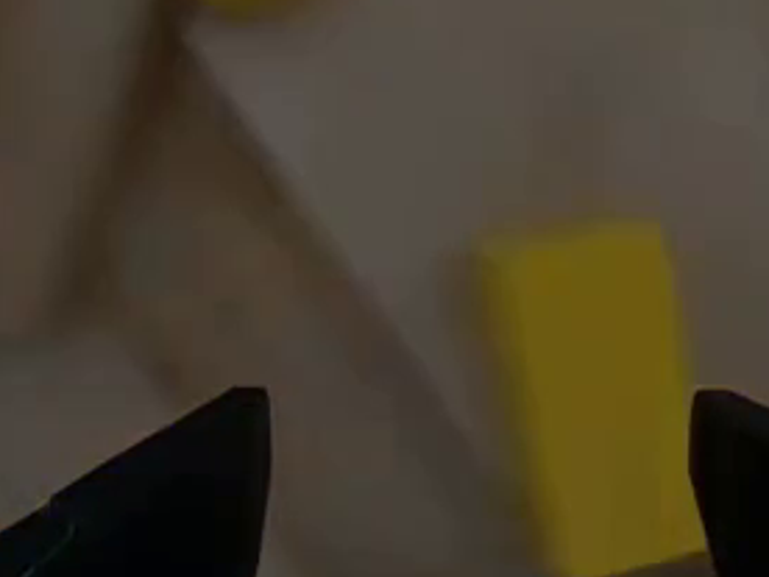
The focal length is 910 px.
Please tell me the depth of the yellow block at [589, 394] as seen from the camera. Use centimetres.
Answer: 15.3 centimetres.
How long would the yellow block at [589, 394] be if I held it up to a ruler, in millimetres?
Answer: 62 millimetres.
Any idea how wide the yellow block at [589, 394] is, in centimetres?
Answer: 3.2 centimetres.
